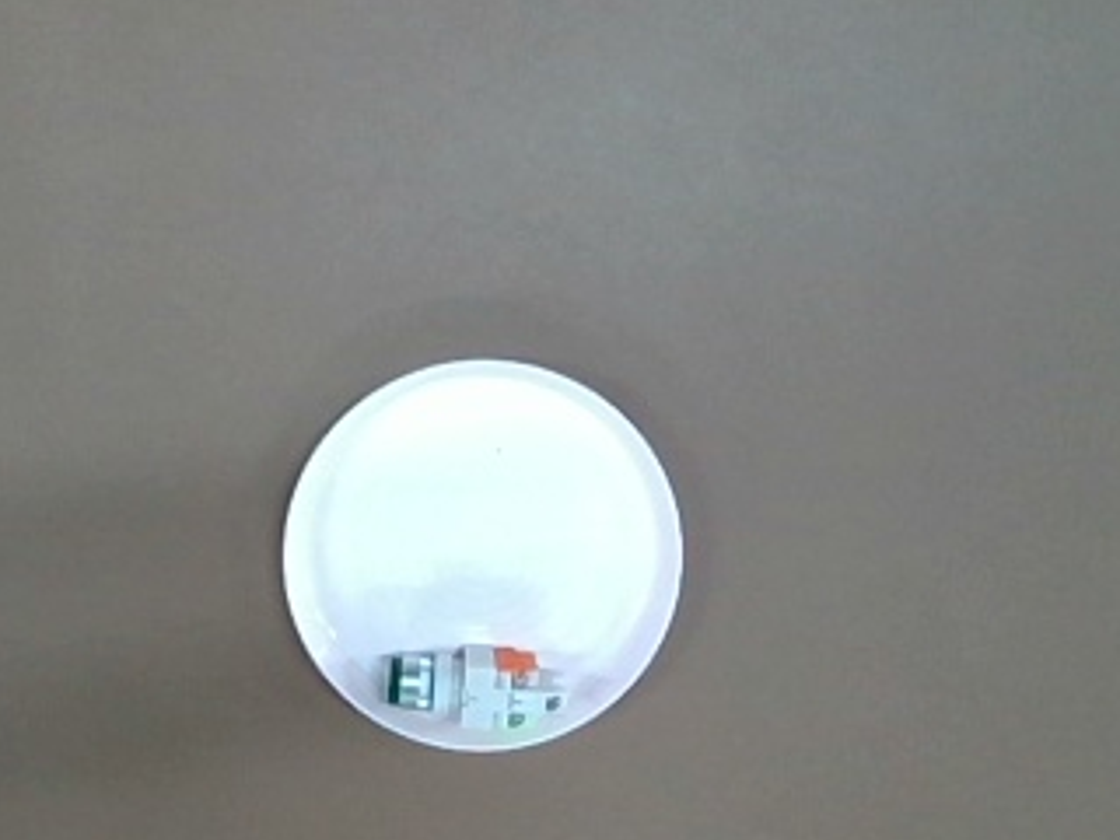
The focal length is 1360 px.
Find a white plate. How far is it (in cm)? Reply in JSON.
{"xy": [484, 509], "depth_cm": 64.0}
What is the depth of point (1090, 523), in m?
0.635
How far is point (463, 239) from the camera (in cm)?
62.5
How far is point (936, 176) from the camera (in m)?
0.615
